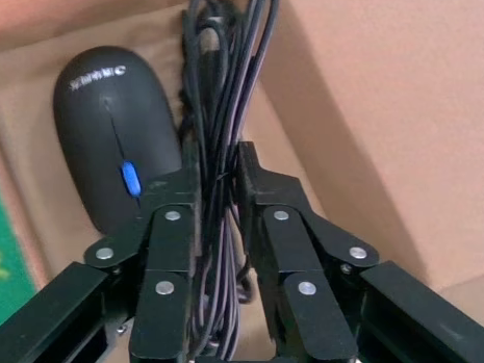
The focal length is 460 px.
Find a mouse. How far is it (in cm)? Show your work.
Location: (115, 127)
Edges: (63, 154), (172, 117)
Size in the image = √((172 - 63)² + (154 - 117)²) = 115 px
Physical size ≈ 6.4 cm
Distance = focal length × physical size / size in the image = 460 × 6.4 / 115 = 25.6 cm
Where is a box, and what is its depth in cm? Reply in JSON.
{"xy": [439, 109], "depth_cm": 22.8}
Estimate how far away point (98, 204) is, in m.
0.247
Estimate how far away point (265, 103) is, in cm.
30.6
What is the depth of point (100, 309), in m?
0.092
